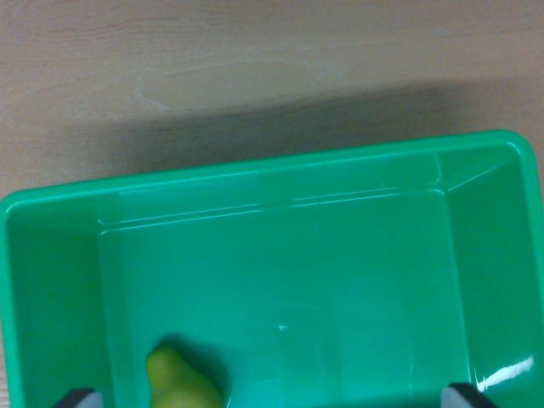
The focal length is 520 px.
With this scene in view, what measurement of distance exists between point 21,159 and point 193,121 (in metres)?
0.175

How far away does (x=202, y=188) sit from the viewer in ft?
1.341

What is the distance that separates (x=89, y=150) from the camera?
0.520m

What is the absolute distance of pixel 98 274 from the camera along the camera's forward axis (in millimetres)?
509

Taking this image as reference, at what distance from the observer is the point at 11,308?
0.389m

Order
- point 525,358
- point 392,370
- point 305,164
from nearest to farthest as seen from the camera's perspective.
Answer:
point 305,164 < point 525,358 < point 392,370

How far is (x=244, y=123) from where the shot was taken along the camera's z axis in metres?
0.517

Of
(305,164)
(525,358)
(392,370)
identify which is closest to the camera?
(305,164)

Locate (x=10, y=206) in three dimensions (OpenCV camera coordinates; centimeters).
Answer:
(-19.5, -0.2, 38.6)

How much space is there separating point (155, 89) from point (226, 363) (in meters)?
0.279

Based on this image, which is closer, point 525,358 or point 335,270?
point 525,358

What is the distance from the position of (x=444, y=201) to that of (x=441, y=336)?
12.9 cm

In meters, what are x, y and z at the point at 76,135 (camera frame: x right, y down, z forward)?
(-0.199, -0.074, 0.521)

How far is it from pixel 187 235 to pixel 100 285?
0.318 feet

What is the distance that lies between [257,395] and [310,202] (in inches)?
7.64

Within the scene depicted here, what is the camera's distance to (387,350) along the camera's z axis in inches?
19.80

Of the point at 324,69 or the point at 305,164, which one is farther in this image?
the point at 324,69

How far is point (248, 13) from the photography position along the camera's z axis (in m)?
0.519

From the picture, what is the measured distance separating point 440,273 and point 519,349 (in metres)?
0.103

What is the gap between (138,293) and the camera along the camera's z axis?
20.16 inches

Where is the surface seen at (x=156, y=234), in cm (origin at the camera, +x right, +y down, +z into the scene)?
(-11.7, 2.4, 51.3)

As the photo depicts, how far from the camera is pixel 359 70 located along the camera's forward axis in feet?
1.688
